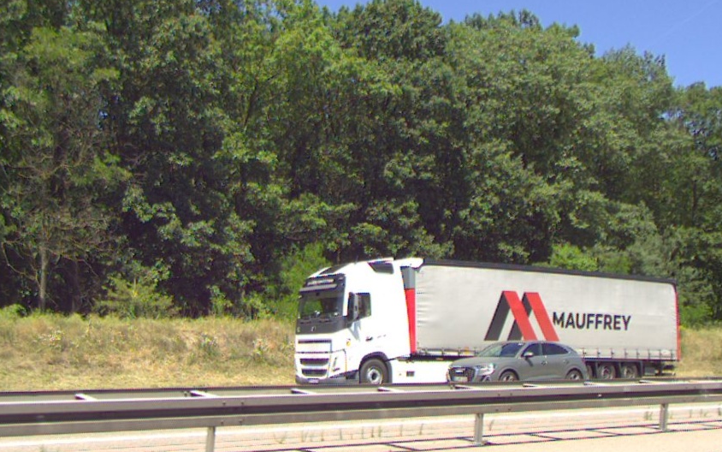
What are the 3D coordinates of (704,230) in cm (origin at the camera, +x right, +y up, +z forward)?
(2886, -65, 7767)

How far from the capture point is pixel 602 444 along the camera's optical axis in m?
10.6

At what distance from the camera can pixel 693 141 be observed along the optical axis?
81.8m

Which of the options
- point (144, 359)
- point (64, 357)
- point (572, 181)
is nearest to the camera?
point (64, 357)

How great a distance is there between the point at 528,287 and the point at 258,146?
23568mm

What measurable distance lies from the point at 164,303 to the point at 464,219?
1278 inches

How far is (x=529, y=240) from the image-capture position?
68836mm

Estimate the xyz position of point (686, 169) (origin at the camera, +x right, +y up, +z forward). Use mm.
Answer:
(28475, 4510, 81407)

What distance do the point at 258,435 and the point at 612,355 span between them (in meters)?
17.9

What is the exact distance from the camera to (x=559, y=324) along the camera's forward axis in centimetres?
3055

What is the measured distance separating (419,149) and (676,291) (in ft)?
81.8

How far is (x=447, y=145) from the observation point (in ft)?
195

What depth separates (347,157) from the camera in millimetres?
58082

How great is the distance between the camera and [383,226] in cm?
5647

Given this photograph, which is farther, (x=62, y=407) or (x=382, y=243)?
(x=382, y=243)

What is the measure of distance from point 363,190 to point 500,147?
9664 millimetres

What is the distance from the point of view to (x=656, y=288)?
34.4m

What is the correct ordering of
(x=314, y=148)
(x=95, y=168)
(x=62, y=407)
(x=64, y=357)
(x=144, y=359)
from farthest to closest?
(x=314, y=148) → (x=95, y=168) → (x=144, y=359) → (x=64, y=357) → (x=62, y=407)

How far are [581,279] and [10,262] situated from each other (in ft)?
104

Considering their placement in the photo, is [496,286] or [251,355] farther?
[251,355]

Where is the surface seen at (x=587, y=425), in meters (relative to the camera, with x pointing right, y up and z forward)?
(3.25, -2.81, 12.72)

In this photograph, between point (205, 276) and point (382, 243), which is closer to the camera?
point (205, 276)

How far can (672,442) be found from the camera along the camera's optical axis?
35.9 ft
